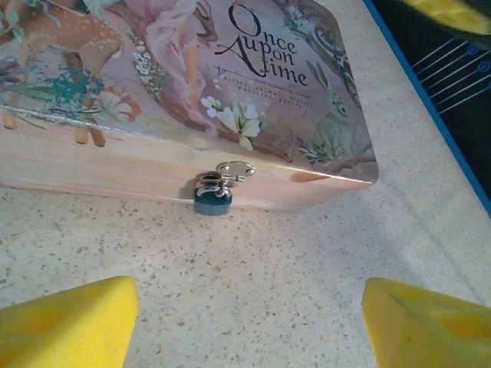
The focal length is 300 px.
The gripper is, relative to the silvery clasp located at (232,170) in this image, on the right.
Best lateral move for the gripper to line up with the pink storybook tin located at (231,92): left.
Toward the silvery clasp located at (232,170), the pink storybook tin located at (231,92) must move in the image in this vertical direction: down.
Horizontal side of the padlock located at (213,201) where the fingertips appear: right
